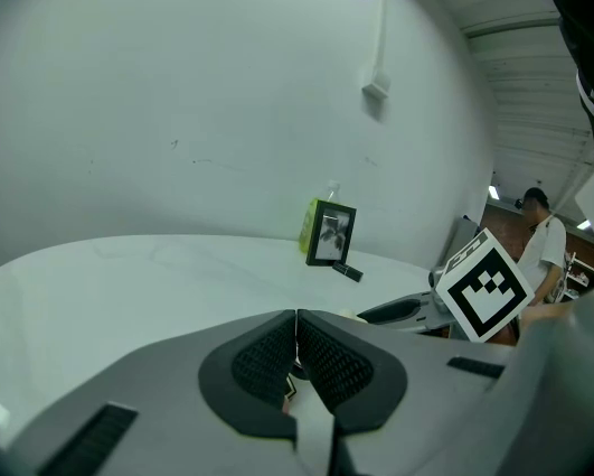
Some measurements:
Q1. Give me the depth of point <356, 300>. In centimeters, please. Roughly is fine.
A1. 31 cm.

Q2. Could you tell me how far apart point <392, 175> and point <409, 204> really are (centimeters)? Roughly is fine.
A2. Somewhere around 20 cm.

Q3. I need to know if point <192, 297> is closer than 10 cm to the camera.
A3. No.

